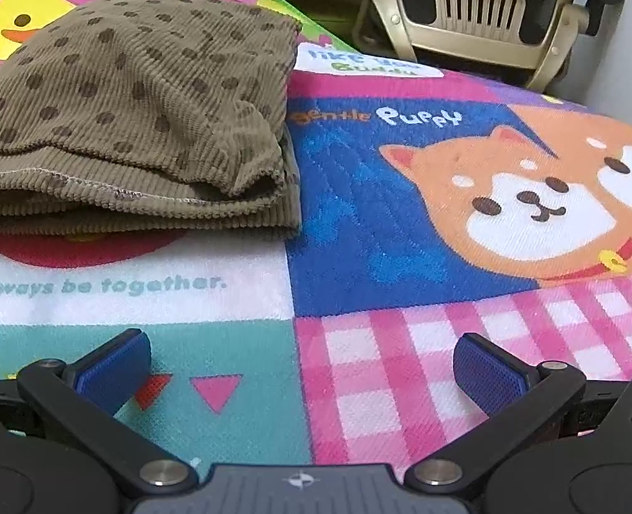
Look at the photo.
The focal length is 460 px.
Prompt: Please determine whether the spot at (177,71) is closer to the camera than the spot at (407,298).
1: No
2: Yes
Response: 1

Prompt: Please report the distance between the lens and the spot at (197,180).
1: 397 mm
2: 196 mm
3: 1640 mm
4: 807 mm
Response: 2

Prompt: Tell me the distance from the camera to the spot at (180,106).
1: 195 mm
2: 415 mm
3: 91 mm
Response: 1

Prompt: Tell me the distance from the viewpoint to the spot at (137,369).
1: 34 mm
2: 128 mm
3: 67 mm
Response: 2

